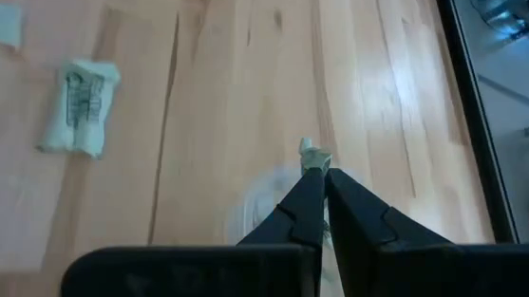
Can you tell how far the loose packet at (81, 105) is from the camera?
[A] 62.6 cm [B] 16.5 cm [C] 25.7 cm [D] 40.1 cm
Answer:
[B]
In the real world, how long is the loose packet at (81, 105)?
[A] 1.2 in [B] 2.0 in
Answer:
[B]
